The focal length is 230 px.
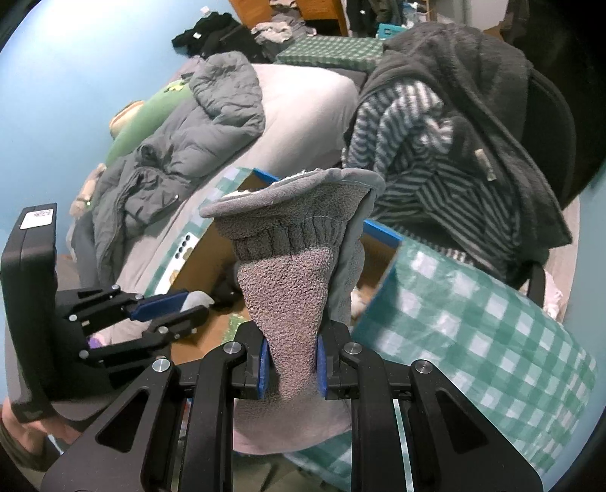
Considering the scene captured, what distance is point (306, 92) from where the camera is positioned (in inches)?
35.54

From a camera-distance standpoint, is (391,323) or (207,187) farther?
(207,187)

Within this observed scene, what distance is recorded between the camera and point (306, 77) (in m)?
0.95

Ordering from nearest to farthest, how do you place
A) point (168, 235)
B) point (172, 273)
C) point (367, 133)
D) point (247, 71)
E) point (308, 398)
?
point (308, 398) < point (367, 133) < point (172, 273) < point (168, 235) < point (247, 71)

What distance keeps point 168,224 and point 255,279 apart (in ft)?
3.09

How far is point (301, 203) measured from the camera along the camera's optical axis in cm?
9.9

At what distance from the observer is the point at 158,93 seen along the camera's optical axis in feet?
3.46

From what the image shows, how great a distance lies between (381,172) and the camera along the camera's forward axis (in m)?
0.43

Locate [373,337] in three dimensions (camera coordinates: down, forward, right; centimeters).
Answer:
(12.6, 29.7, 9.8)

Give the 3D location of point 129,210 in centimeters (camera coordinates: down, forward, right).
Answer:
(-15.2, 79.2, -74.0)

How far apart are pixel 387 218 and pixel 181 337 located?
0.52 meters

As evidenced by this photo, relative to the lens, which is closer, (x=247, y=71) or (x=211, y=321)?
(x=211, y=321)

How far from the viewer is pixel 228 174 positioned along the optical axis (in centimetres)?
48.7

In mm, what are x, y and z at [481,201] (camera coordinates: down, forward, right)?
(-90, 373, 369)

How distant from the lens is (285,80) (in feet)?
3.26

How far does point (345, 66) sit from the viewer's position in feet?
3.72

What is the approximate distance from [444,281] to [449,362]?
0.12 m

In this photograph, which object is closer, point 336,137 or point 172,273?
point 172,273

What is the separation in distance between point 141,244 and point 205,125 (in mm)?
608

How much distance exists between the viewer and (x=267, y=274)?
0.10m

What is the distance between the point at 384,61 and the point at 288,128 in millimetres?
610

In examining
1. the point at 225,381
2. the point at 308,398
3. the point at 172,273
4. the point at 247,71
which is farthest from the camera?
the point at 247,71

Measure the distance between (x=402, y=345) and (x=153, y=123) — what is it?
151.5cm
